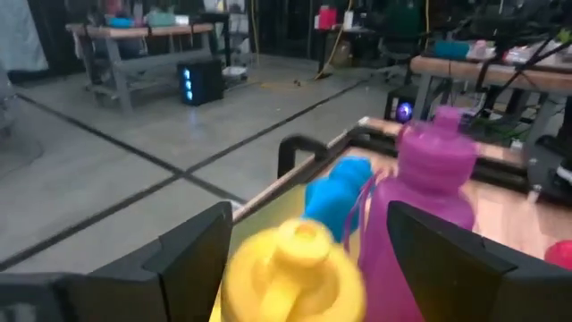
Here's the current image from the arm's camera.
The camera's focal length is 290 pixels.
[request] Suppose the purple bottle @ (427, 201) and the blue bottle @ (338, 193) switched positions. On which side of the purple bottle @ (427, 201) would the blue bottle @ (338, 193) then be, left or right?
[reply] right
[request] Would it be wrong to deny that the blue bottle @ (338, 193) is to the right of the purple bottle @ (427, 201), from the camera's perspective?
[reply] no
